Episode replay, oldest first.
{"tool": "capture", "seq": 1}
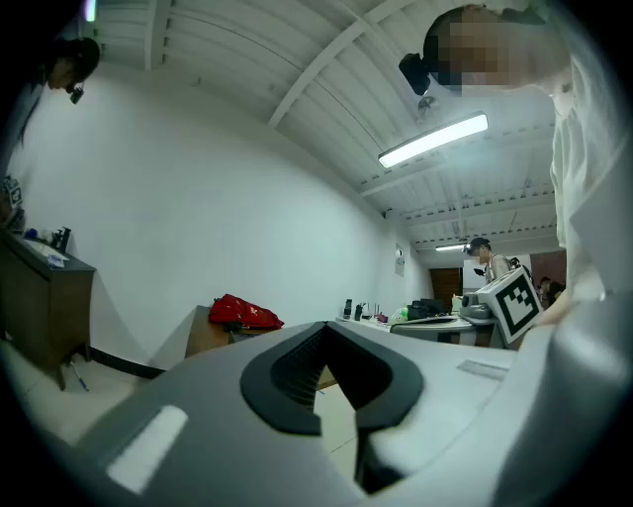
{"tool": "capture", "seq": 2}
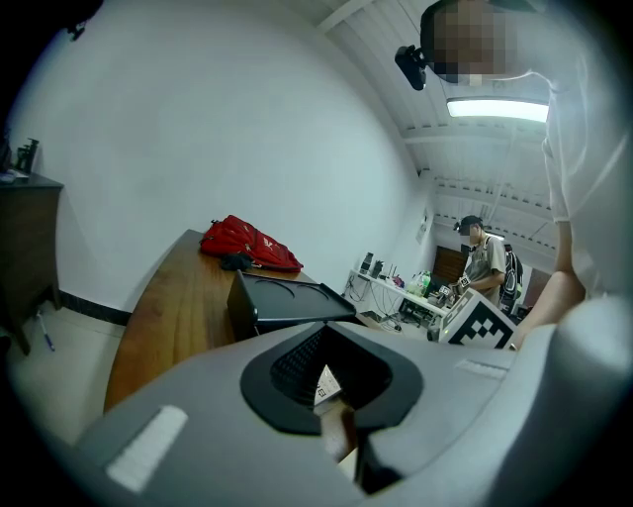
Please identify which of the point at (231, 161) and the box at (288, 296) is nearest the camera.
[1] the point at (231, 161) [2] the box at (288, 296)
2
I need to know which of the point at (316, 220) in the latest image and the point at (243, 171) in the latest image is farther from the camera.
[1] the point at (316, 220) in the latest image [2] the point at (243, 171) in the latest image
1
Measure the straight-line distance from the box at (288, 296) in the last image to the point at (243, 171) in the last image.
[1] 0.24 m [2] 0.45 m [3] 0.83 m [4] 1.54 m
3
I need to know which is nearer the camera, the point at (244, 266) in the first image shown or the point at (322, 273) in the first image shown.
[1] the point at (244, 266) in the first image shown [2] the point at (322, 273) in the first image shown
1
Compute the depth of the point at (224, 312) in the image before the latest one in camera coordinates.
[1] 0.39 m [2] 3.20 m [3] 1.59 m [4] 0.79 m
4
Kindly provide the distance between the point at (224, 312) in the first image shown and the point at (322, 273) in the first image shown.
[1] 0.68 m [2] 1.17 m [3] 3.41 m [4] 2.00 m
2
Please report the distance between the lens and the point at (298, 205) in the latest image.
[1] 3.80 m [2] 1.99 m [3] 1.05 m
3
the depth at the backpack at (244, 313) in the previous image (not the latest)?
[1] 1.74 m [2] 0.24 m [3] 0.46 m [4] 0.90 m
4
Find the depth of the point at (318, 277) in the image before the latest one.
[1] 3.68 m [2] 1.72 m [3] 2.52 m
2
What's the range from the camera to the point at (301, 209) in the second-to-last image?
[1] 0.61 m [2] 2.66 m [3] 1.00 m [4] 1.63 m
4
